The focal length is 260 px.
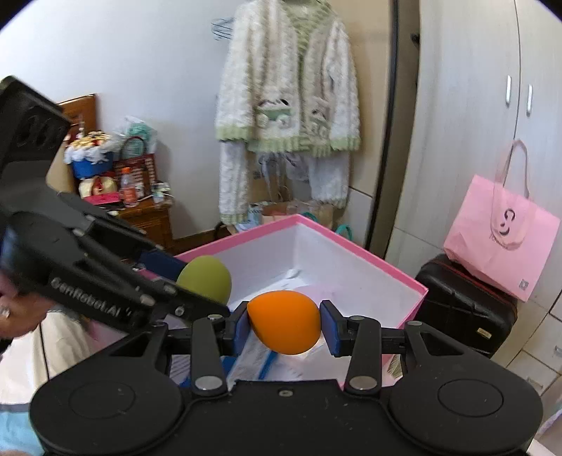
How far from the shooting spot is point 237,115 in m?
0.742

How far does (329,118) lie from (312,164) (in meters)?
0.245

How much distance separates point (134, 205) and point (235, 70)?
675 millimetres

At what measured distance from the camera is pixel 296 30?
0.681m

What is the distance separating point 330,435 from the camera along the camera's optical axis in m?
0.039

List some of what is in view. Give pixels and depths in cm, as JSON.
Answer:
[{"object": "orange sponge", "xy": [285, 322], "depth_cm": 12.9}]

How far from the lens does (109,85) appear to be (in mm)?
864

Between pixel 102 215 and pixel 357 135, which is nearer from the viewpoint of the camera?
pixel 102 215

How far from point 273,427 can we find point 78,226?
5.84 inches

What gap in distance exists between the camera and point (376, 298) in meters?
0.289

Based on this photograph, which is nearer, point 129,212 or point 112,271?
point 112,271

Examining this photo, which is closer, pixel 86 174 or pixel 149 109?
pixel 86 174

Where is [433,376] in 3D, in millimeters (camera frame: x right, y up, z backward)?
(36, -32, -51)

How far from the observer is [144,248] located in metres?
0.184

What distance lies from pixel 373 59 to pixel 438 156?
0.497 m

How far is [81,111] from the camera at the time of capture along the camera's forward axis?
2.675 feet

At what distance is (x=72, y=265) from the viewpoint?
7.7 cm

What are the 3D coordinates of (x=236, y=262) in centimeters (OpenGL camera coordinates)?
(-6.1, -1.9, -32.3)
